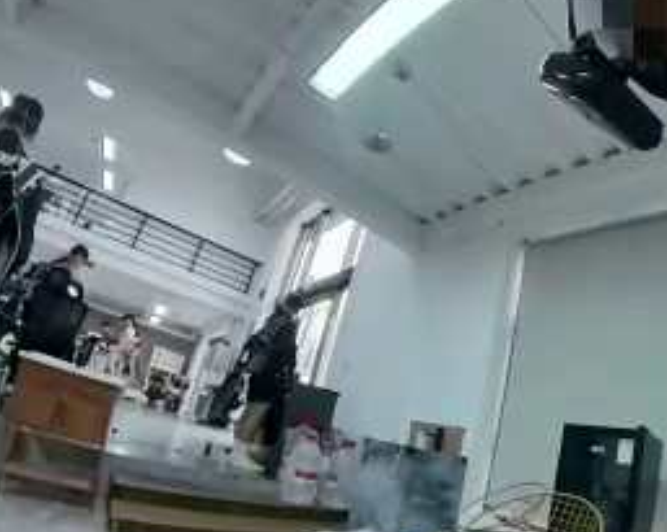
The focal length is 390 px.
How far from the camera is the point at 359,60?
1.995 metres

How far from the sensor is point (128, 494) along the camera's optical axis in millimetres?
2035

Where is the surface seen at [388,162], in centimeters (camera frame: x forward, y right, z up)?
(319.8, 41.3, 84.6)

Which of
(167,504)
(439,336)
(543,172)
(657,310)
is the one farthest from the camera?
(439,336)

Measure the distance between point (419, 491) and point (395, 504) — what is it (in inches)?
6.41

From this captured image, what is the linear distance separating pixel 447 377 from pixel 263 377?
5.270 ft

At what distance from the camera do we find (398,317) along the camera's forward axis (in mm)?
3689

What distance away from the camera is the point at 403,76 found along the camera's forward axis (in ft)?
7.768

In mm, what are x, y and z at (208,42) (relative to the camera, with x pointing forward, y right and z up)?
(2599, -863, 1476)

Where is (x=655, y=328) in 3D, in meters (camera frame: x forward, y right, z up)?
(1.751, 1.846, -0.283)

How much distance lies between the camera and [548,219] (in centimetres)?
268.9

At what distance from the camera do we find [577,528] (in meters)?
1.084

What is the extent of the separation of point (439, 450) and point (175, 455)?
7.003 feet

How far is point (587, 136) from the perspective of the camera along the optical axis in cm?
217.3

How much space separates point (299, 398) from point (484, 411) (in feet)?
5.243

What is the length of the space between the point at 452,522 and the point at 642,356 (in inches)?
62.74

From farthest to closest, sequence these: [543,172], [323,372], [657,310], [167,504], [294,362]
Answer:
[323,372]
[294,362]
[543,172]
[167,504]
[657,310]

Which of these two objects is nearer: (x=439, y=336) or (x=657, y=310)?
(x=657, y=310)

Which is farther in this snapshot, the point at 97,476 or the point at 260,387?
the point at 260,387

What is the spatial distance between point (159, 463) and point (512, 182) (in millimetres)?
3303

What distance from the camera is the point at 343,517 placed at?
245.9 cm

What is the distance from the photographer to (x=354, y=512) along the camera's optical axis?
87.26 inches

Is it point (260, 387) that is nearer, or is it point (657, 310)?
point (657, 310)
